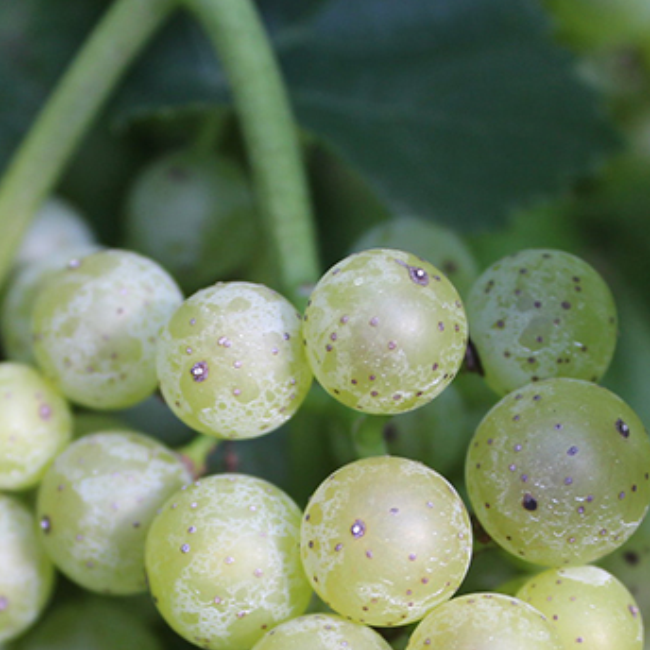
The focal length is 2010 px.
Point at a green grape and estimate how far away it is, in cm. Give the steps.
Pixel: (560, 473)
Edges: (469, 505), (649, 441)
Apparent span = sqrt((649 - 469)**2 + (505 - 441)**2) = 191 px
Real span ~ 1.5 cm
Distance from the camera = focal length * real span / apparent span = 2010 * 1.5 / 191 = 15.8 cm
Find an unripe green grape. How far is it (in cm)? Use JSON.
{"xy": [225, 562], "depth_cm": 15.7}
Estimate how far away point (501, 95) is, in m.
0.220
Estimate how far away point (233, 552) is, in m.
0.158
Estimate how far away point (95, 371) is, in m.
0.172
